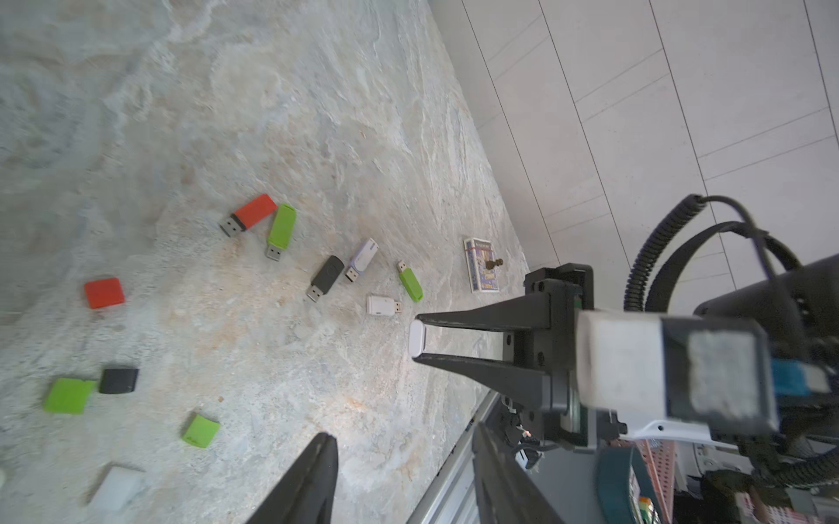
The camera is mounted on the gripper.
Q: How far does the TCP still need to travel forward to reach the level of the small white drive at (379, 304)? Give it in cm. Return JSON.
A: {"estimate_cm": 22.6}
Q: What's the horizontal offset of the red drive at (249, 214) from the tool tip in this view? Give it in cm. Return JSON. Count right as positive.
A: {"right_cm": -14.1}
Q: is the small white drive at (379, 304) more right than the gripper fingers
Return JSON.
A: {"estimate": false}
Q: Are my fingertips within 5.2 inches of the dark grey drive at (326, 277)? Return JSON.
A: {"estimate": false}
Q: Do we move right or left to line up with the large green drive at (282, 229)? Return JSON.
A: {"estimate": "left"}
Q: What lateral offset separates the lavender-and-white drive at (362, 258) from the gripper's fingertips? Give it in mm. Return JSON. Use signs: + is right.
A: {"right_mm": -52}
